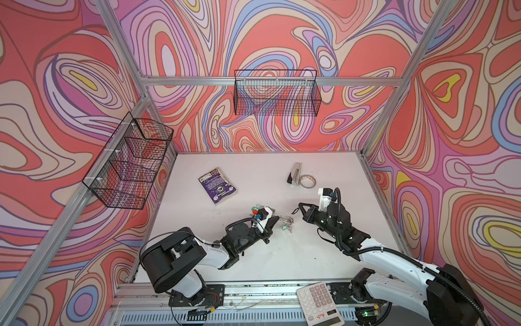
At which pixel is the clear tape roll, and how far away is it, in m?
(307, 182), 1.092 m
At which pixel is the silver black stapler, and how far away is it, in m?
(293, 178), 1.083 m
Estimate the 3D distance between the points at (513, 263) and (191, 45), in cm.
127.4
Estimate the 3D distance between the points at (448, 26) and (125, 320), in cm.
157.0
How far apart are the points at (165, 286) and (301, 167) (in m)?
0.893
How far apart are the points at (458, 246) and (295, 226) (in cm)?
57.0
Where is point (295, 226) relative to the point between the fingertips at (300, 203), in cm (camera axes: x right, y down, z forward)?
-0.1, 12.4, 10.2
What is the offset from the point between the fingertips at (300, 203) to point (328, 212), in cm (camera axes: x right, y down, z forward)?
5.4, -0.4, -19.2
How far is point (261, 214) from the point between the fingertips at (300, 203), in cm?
21.7
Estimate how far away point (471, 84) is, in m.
0.638
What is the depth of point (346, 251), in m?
0.606
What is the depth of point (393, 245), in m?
0.889
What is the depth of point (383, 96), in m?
1.012
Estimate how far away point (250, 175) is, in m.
1.116
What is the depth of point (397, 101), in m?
0.996
